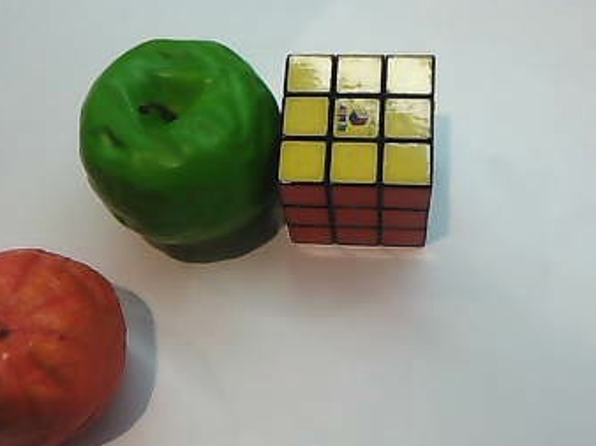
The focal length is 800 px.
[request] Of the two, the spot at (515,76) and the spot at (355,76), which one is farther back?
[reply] The spot at (515,76) is deeper.
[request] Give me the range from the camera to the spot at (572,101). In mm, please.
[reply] About 359mm from the camera.
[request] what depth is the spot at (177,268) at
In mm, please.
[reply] Roughly 344mm.
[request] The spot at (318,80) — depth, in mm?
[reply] Somewhere near 308mm.
